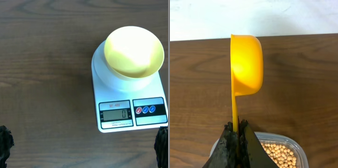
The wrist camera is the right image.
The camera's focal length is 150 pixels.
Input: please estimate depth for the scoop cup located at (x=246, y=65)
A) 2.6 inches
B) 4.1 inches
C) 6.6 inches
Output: B) 4.1 inches
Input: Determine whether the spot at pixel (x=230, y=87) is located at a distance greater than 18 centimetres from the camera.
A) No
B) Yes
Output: B) Yes
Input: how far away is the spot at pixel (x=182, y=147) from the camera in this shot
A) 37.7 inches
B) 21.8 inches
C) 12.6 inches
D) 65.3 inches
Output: C) 12.6 inches
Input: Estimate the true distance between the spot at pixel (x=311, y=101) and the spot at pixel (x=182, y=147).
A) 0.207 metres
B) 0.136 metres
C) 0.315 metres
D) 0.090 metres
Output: C) 0.315 metres
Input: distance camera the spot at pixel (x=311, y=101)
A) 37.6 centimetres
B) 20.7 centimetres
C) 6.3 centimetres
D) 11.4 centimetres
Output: A) 37.6 centimetres
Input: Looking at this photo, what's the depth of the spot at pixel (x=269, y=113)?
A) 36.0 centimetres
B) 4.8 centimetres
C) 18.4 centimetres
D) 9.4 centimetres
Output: A) 36.0 centimetres
